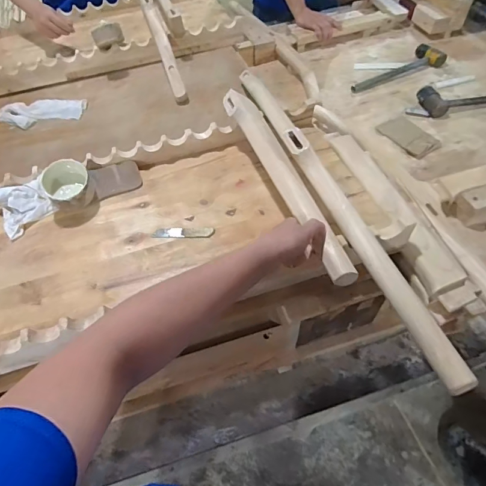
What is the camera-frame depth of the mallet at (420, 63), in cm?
116.8
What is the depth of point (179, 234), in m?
0.63
